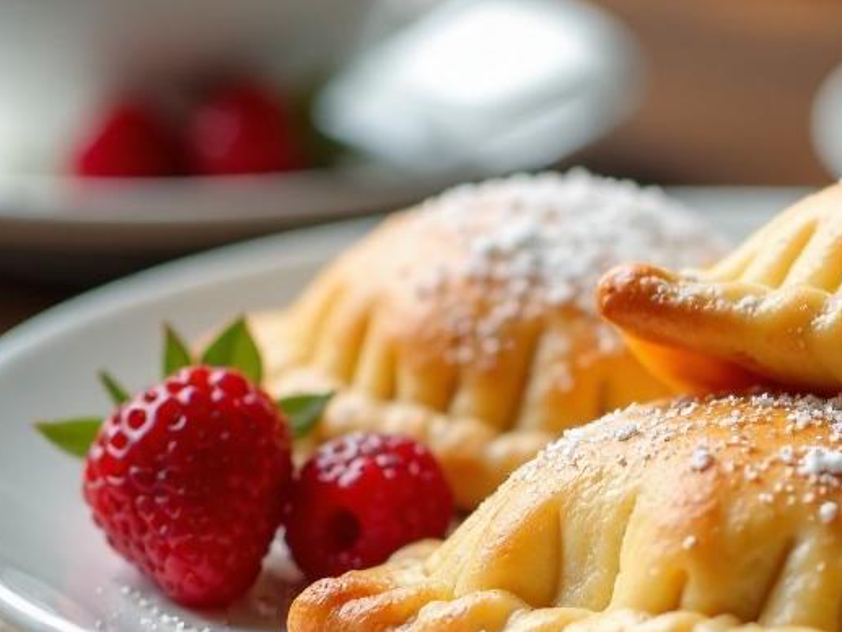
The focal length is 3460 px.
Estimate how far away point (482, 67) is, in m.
0.711
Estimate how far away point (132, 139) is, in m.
0.632
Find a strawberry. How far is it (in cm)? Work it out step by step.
Pixel: (191, 469)
Edges: (168, 596), (236, 320)
Apparent span = √((236 - 168)² + (596 - 320)²) = 284 px
Actual span ≈ 3.6 cm
Depth = focal length · actual span / apparent span = 3460 · 3.6 / 284 = 43.9 cm
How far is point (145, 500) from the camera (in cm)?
43.3
